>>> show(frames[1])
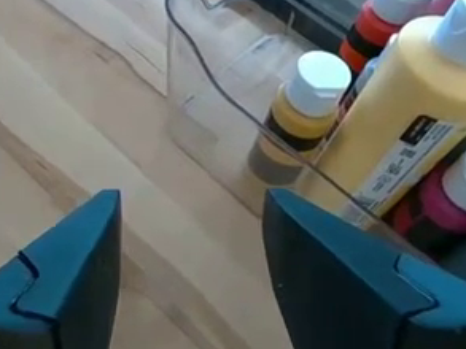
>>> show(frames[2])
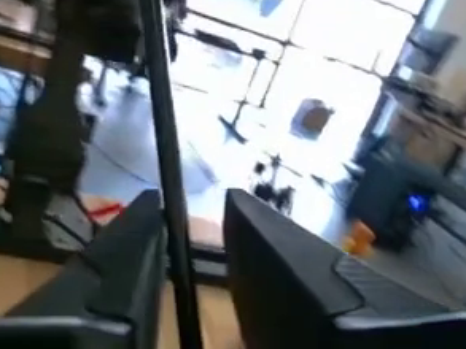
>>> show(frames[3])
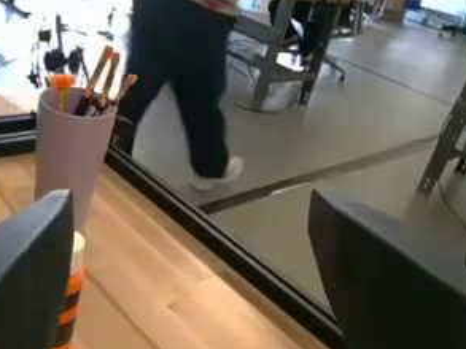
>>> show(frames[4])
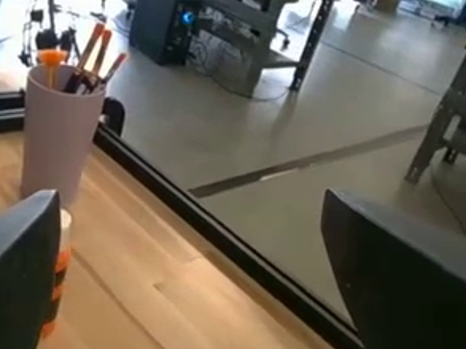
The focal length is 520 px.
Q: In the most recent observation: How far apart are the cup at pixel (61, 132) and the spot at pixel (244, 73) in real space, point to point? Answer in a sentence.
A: My estimate is 310.9 cm.
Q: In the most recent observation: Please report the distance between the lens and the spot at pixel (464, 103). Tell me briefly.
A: About 268.7 cm.
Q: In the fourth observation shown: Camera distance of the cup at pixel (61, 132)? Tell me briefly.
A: Maybe 46.3 cm.
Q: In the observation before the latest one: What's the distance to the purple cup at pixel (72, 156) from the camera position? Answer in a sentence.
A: It's about 47.5 cm away.
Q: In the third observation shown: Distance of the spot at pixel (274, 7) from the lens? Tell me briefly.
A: 327.0 cm.
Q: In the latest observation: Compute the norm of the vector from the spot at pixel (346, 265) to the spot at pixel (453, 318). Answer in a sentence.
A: I get 2.9 cm.
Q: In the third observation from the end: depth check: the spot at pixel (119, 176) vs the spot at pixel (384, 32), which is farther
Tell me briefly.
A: The spot at pixel (384, 32).
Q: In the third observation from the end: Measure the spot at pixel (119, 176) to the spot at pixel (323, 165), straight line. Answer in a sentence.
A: My estimate is 212.9 cm.
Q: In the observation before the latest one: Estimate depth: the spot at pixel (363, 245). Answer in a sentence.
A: It's 9.5 cm away.
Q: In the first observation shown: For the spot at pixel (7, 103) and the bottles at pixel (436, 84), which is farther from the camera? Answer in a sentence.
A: I'd go with the spot at pixel (7, 103).
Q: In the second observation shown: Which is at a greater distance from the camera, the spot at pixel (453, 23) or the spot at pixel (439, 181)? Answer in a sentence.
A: The spot at pixel (453, 23) is further.
